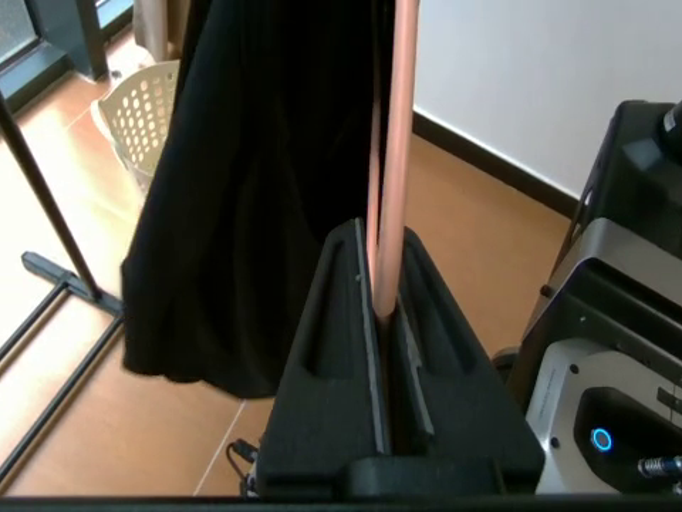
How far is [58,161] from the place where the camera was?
126.1 centimetres

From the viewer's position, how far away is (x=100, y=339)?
1060 millimetres

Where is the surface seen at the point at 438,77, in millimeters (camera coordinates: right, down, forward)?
(299, -547, 1411)

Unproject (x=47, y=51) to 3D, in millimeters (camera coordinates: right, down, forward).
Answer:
(-879, -612, 1360)

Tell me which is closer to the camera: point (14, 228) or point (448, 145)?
point (14, 228)

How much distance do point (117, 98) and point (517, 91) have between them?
106.9cm

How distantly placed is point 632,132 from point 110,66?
1.499 metres

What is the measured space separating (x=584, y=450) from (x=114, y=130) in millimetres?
1056

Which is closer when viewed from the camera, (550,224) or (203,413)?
(203,413)

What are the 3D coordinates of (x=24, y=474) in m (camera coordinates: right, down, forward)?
(-0.644, 0.445, 0.920)

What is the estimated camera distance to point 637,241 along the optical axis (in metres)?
0.408

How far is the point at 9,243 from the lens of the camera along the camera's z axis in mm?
1126

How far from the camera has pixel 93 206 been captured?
122.1 centimetres

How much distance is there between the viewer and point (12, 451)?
931 mm

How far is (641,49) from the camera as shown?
1.113 m

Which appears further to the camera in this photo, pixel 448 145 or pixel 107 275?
pixel 448 145

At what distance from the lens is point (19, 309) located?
3.483ft

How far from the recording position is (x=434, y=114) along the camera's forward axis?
1516mm

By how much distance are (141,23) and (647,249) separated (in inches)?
57.80

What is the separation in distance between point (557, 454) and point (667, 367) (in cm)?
14.5

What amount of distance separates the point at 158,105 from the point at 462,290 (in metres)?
0.969
